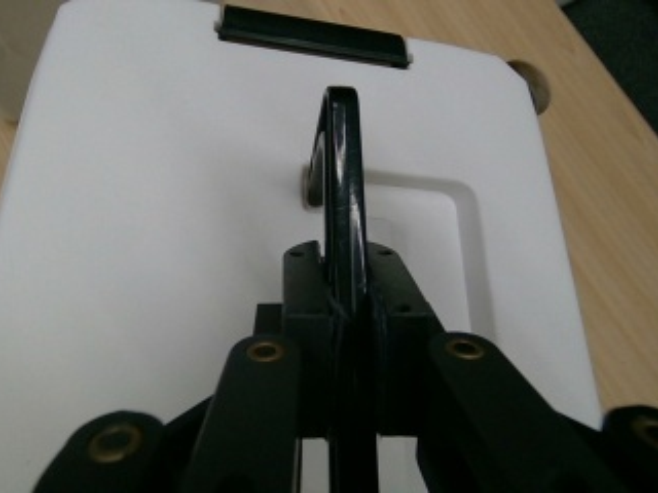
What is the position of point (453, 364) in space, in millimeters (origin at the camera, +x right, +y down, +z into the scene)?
(18, 17, 67)

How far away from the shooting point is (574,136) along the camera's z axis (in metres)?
0.363

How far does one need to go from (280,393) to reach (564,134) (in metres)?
0.370

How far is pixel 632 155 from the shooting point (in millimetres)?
374

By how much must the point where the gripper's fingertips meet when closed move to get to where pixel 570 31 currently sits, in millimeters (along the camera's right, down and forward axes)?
(202, -188, 277)

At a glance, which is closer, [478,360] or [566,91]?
[478,360]

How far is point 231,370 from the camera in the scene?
66 mm

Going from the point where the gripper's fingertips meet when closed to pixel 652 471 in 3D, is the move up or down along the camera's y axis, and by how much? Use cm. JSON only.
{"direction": "down", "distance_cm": 1.9}

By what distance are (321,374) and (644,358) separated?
34.5 centimetres

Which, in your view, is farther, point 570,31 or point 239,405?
point 570,31

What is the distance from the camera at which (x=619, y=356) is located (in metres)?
0.326

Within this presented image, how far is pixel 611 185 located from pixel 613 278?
7.4cm

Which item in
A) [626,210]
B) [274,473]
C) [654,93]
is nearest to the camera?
[274,473]

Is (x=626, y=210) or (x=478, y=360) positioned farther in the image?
(x=626, y=210)

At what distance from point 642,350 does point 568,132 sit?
0.559 ft

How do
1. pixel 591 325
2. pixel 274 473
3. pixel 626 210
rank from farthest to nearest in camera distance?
pixel 626 210 > pixel 591 325 > pixel 274 473

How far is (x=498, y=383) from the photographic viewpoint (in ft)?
0.209

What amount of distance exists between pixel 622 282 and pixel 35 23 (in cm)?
40.1

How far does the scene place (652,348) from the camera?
13.20 inches

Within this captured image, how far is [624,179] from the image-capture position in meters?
0.365

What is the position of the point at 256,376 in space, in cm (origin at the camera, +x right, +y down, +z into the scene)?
(-1.1, 1.9, 6.5)

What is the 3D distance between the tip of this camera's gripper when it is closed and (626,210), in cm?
33.6

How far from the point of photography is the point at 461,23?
359mm

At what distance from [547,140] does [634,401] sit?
19.6cm

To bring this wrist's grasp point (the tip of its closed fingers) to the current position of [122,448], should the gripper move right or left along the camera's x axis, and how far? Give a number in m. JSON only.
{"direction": "left", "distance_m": 0.028}

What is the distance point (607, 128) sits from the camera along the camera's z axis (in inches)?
14.71

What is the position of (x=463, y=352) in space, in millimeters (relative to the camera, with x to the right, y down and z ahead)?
(21, 17, 73)
